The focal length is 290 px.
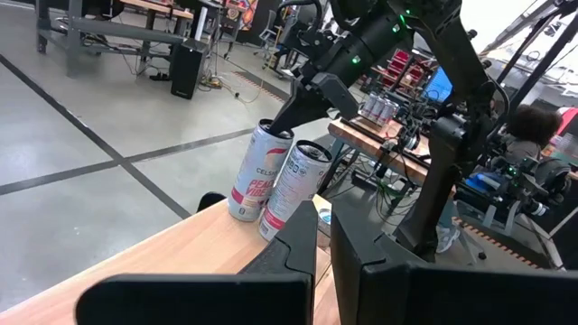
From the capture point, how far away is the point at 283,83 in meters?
5.430

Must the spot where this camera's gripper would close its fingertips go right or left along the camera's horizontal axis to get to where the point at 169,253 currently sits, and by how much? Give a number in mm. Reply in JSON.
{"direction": "left", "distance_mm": 160}

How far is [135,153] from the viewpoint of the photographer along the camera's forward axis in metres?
2.174

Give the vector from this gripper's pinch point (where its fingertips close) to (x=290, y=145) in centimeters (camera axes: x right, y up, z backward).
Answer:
(-1.1, 4.6, -30.3)

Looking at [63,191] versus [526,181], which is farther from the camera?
[63,191]

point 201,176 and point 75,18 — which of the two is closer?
point 201,176

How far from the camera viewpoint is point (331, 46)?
0.351 metres

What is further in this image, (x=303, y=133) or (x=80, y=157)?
(x=303, y=133)

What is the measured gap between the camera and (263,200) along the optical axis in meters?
0.446

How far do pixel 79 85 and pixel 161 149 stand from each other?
1169 millimetres

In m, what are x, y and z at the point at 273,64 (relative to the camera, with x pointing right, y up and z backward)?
(-0.361, 2.058, -5.997)

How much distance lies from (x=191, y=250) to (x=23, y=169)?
1883 mm

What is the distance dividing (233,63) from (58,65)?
293.4cm

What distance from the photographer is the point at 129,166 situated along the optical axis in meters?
2.023

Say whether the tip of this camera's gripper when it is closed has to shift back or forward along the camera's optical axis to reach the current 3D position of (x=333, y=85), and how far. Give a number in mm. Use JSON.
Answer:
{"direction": "forward", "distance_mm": 200}

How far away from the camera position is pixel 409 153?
1.672 m

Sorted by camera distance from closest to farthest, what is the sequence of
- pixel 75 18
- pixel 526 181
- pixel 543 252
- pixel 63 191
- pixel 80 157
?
pixel 526 181 < pixel 63 191 < pixel 80 157 < pixel 75 18 < pixel 543 252

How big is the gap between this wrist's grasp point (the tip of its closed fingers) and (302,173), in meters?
0.279

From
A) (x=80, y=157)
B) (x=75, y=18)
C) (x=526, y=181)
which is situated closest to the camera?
(x=526, y=181)

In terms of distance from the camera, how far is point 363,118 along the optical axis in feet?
6.473

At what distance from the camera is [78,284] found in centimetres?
28.7

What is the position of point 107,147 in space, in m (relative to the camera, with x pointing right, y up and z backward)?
(-1.327, 0.125, -2.099)

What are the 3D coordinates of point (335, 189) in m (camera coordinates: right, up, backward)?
(0.388, -0.210, -2.544)

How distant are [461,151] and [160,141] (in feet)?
7.878

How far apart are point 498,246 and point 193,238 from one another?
3421 millimetres

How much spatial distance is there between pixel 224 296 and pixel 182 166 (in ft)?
7.824

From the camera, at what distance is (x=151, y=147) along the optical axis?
231.4 centimetres
